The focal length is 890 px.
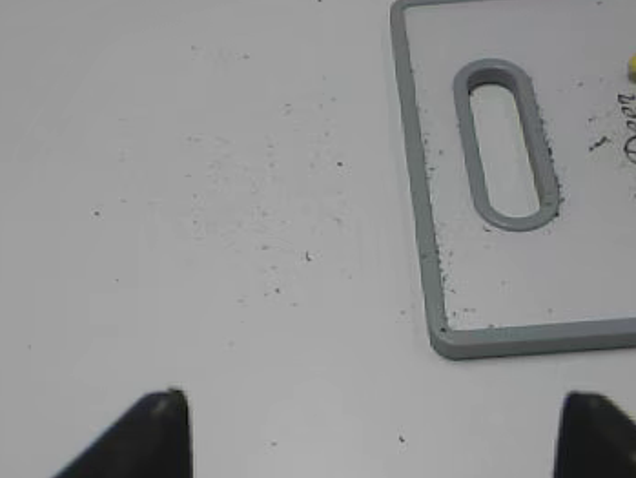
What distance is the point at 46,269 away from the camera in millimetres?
419

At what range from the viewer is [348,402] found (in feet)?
1.20

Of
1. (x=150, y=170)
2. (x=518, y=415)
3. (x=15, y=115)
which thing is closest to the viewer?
(x=518, y=415)

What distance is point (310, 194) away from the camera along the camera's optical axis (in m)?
0.43

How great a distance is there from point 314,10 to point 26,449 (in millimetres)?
285

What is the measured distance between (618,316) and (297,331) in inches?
5.35

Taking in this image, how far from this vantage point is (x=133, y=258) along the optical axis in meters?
0.42

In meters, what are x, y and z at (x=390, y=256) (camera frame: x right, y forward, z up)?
(0.033, 0.406, -0.008)

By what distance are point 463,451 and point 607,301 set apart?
9.1cm

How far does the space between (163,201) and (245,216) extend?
42 millimetres

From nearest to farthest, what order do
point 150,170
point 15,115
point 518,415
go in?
point 518,415
point 150,170
point 15,115

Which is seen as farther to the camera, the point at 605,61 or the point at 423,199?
the point at 605,61

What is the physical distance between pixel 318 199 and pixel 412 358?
9.7 centimetres

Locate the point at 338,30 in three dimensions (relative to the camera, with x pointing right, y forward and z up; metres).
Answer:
(0.011, 0.500, 0.117)

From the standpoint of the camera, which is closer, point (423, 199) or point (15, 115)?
point (423, 199)

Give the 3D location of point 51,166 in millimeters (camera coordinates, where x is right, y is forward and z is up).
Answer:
(-134, 457, 36)

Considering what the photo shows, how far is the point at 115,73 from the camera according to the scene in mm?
494

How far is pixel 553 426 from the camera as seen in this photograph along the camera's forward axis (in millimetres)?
351

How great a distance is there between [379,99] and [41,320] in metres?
0.20

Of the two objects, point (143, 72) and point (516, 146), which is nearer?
point (516, 146)

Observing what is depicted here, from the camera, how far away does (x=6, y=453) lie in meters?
0.37

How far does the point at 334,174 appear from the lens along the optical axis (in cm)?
43.8

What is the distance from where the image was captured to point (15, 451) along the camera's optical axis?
0.37 metres
